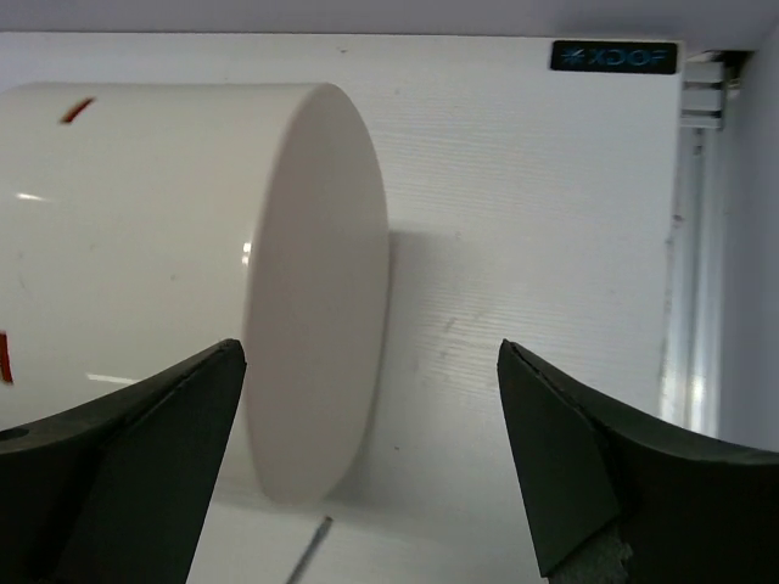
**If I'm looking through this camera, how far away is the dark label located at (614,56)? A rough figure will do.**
43 centimetres.

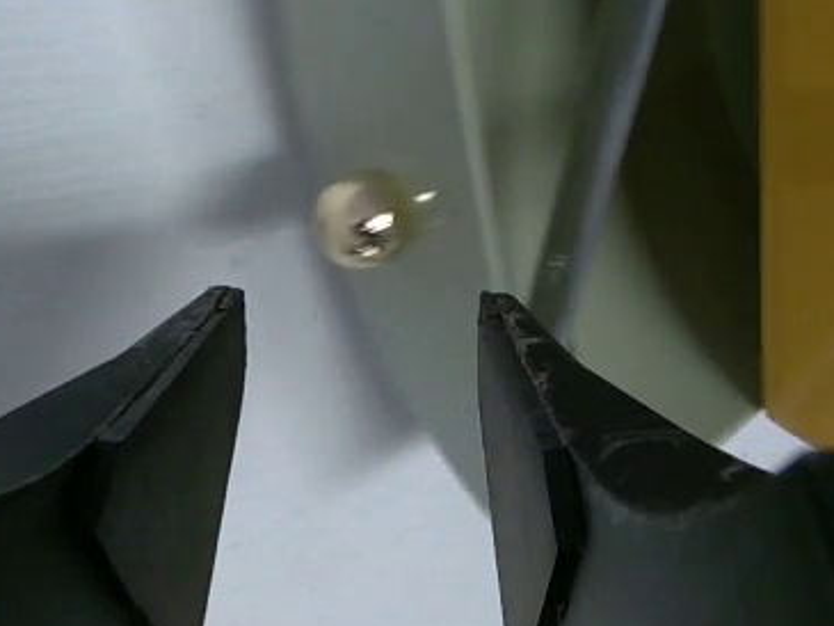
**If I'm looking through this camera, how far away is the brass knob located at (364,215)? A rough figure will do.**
20 centimetres.

